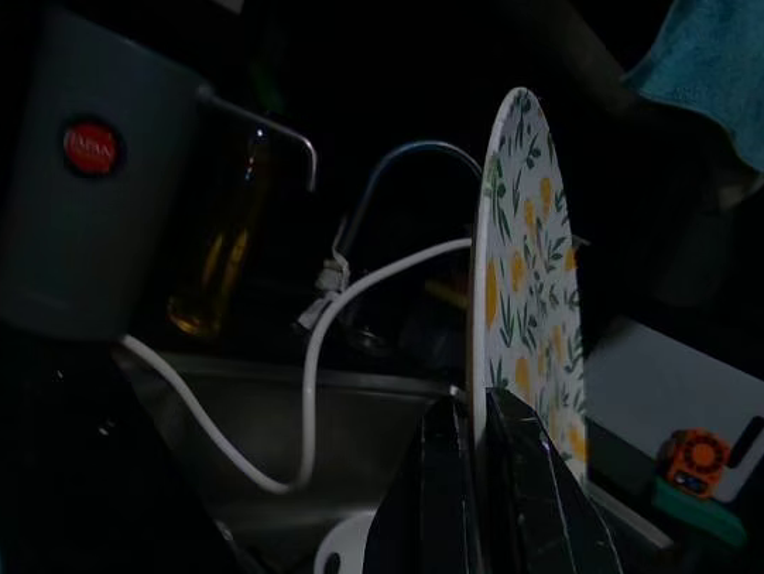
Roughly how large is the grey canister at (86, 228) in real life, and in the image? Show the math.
True size ~ 23.0 cm
Endpoints: (62, 339), (128, 40)
Size in the image = sqrt((128 - 62)**2 + (339 - 40)**2) = 306 px
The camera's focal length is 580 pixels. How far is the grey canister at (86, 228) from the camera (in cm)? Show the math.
Depth = focal length * true size / size in the image = 580 * 23.0 / 306 = 43.6 cm
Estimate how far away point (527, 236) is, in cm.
17.4
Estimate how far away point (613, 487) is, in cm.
75.1
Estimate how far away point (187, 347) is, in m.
0.58
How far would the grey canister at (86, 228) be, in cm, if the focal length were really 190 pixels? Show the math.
Depth = focal length * true size / size in the image = 190 * 23.0 / 306 = 14.3 cm
